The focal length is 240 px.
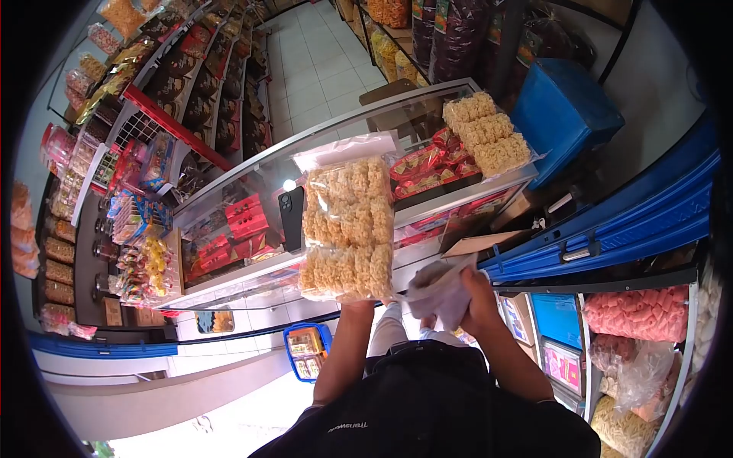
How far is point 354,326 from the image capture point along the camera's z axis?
37.1 cm

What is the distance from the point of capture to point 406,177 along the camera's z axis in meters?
0.652

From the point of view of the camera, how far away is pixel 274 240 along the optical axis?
2.126 ft

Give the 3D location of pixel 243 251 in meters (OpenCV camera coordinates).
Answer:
(-0.368, 0.068, 0.609)

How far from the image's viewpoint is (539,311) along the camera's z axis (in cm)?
82.3

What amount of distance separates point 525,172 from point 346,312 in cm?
53.5

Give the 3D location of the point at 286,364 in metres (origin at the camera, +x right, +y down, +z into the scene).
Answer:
(-0.576, 0.947, 1.349)

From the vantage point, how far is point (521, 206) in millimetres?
685

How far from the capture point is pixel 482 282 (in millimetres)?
303

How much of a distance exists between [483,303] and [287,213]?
0.490 metres

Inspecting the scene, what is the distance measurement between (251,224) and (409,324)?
4.358ft

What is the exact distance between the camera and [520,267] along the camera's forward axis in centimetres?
89.6

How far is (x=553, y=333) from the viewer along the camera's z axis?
68.4 centimetres

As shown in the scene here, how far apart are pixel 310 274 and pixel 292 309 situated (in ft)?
5.032

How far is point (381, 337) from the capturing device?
806 millimetres

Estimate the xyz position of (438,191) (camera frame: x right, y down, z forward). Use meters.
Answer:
(0.161, -0.085, 0.533)
